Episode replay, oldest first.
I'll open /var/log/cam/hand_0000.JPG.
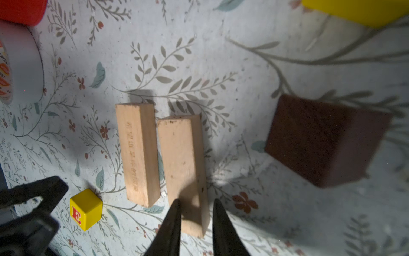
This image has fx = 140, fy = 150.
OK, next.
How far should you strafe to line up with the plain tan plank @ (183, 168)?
Left: 0.7 cm

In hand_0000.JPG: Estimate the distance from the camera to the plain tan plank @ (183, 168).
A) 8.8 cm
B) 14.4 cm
A

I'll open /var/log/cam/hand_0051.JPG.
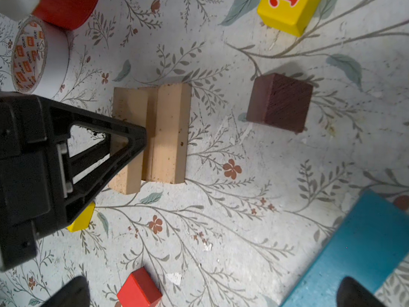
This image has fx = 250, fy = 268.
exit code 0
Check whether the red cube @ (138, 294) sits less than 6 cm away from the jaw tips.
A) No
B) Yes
A

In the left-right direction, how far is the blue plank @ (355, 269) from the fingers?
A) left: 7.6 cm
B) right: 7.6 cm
B

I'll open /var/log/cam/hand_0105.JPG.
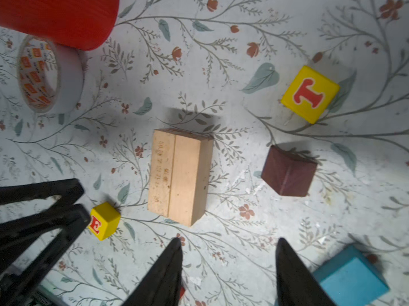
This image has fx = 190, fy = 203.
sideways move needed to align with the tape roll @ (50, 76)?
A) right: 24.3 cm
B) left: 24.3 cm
B

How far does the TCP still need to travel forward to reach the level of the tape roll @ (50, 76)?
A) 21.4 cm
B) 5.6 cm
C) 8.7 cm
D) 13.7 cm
A

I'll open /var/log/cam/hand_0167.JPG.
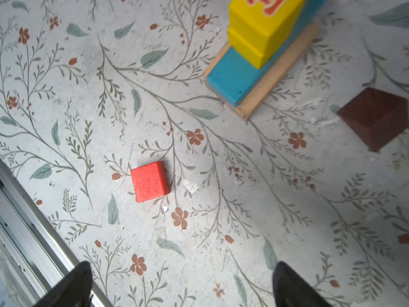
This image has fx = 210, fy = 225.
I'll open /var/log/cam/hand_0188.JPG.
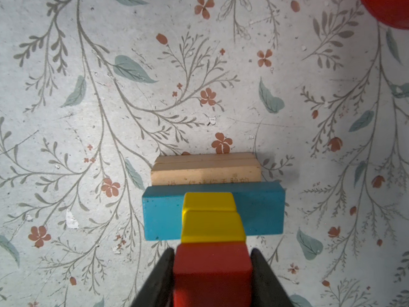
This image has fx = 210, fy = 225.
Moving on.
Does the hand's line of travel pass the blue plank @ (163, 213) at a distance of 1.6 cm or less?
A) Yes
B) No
B

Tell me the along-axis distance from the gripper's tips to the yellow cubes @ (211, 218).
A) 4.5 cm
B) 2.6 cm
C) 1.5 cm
C

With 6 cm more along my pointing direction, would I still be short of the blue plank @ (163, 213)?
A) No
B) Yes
A

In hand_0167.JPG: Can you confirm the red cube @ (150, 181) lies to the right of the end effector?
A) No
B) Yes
A

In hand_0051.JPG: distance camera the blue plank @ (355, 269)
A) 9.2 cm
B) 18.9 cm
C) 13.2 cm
C

